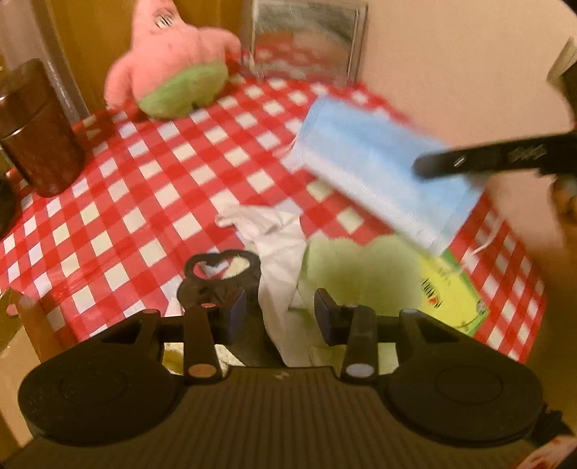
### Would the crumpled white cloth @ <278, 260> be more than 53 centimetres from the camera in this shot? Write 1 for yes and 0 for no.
0

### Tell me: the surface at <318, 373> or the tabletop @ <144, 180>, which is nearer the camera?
surface at <318, 373>

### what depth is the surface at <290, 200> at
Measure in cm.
33.3

